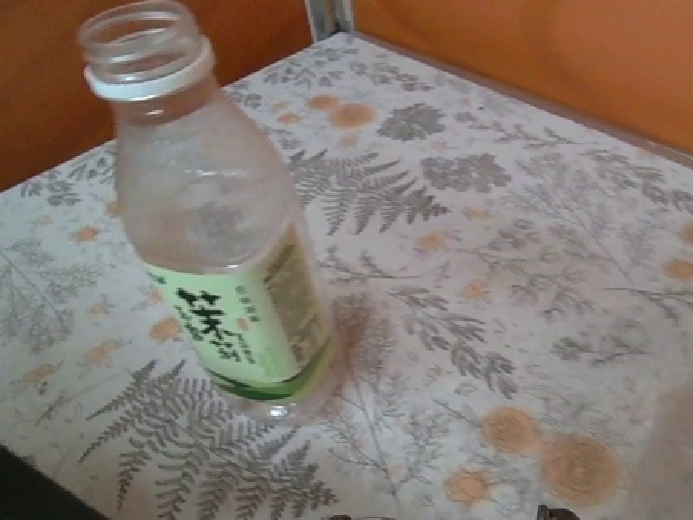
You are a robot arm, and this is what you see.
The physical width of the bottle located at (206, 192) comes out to 6.7 centimetres.
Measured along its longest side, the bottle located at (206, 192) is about 19.0 centimetres.
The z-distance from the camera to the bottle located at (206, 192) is 21.9 centimetres.
